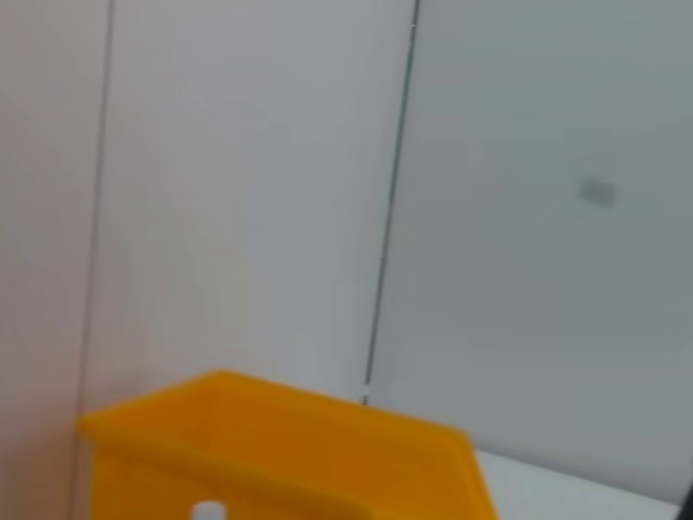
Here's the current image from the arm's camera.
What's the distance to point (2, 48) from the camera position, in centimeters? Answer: Approximately 49.9 cm.
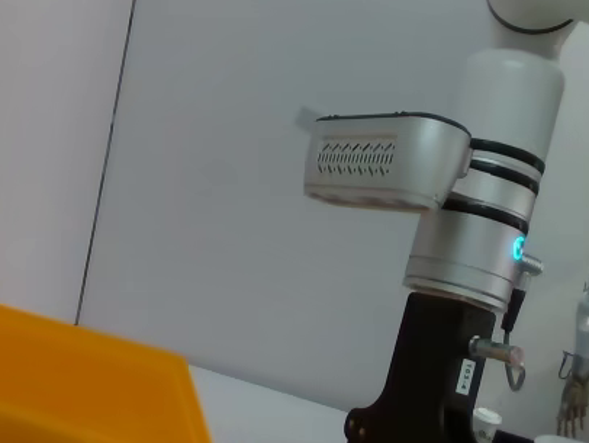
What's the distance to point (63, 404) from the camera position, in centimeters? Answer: Approximately 54.5 cm.
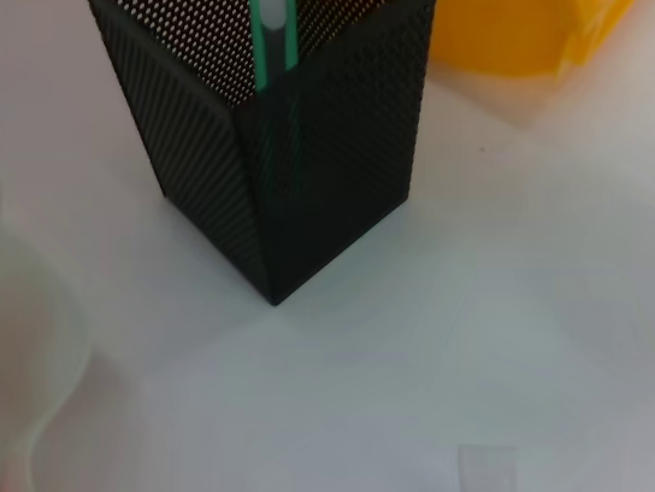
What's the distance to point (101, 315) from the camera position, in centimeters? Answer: Approximately 26.7 cm.
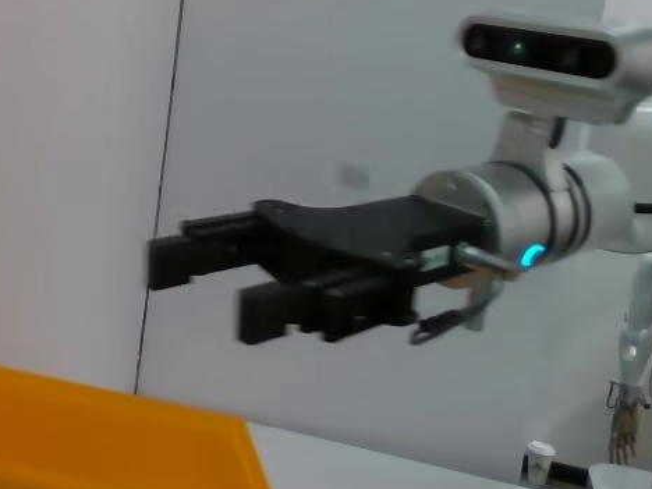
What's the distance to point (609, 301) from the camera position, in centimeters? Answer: Approximately 280.0 cm.
